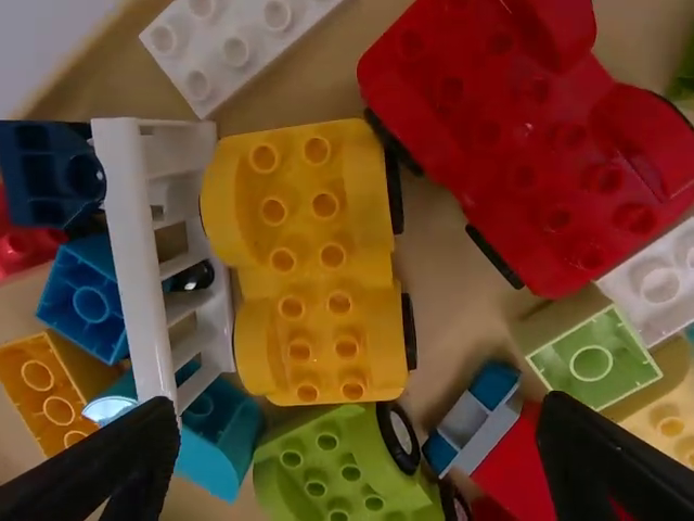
Hey, which is nearer the camera, the orange block located at [54, 391] or the white block located at [239, 43]? Tell me briefly. The white block is closer to the camera.
ok so the surface at [676, 122] and the surface at [309, 360], which one is further away from the camera in this shot
Tell me briefly. The surface at [309, 360], it's more distant.
Find the depth of the light green block located at [593, 364]. Use cm. Tell me briefly. Roughly 13.7 cm from the viewpoint.
farther from camera: the surface at [162, 134] than the surface at [85, 96]? Return a boolean. False
what is distance between the white block located at [239, 43] and the surface at [309, 360]
Use cm. Tell me briefly. Looks like 10.8 cm.
